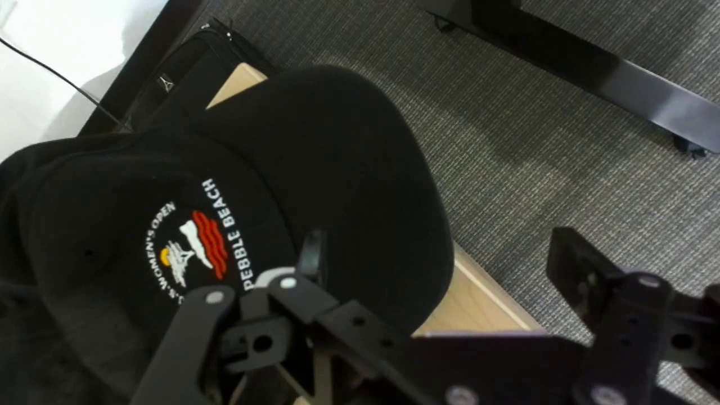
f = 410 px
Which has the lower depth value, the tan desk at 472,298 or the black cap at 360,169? the black cap
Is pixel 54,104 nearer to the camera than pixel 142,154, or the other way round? pixel 142,154
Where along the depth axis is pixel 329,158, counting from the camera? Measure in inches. 7.2in
